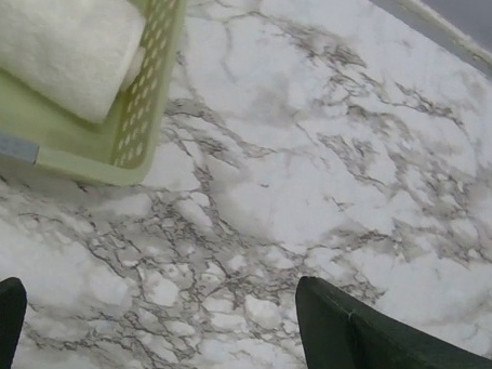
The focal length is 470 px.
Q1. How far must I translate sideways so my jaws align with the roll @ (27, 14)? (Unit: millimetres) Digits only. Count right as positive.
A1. -86

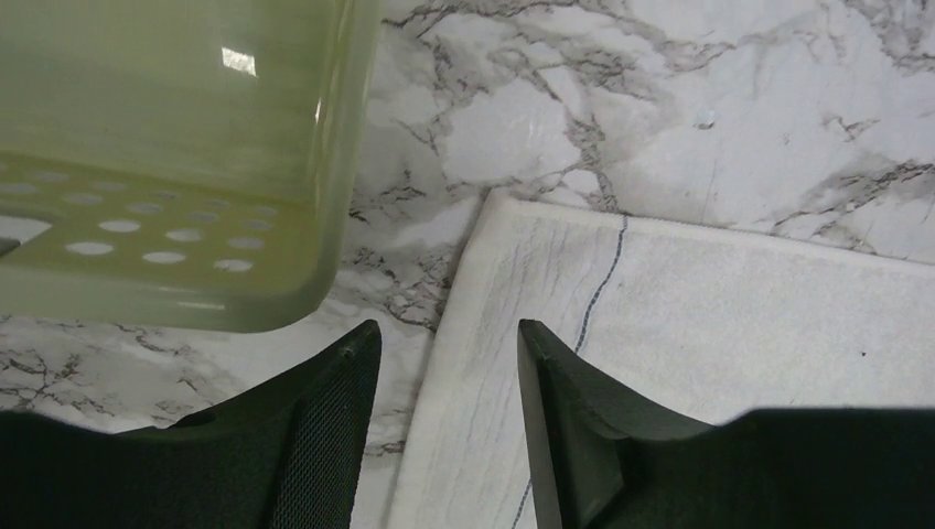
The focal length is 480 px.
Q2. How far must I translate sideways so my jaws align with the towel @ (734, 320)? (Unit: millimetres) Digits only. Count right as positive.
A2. +149

